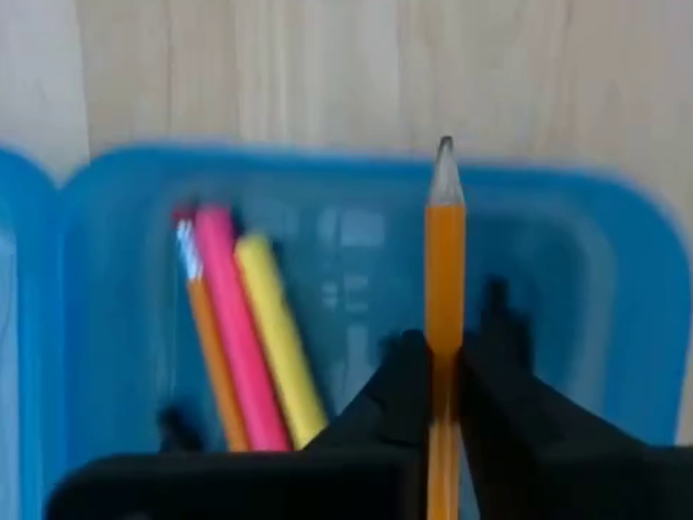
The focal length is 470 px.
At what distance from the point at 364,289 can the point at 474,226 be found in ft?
0.110

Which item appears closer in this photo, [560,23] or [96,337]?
[560,23]

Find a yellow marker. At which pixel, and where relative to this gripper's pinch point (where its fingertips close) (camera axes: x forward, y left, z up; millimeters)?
[277,332], offset (16, 38, 1)

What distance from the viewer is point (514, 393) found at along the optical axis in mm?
70

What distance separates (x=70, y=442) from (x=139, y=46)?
0.361 feet

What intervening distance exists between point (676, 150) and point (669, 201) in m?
0.013

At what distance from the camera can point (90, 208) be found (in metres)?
0.129

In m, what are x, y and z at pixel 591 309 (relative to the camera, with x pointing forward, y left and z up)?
(0.118, -0.065, -0.013)

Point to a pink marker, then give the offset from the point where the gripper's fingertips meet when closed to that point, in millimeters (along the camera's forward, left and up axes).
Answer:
[236,325], offset (16, 49, 3)

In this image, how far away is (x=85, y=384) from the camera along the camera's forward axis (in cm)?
13.7

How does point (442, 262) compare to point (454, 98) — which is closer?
point (442, 262)

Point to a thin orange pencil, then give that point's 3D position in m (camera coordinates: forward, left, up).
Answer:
[445,260], at (0.087, -0.019, 0.000)

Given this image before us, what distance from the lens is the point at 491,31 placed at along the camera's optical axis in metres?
0.115

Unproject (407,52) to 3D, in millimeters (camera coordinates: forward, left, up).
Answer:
(119, -16, 53)

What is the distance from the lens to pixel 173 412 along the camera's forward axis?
13.8cm

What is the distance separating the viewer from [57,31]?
134mm

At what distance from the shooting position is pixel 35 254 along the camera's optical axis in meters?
0.129

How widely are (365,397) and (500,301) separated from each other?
0.062 metres

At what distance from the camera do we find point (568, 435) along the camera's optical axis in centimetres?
5.7
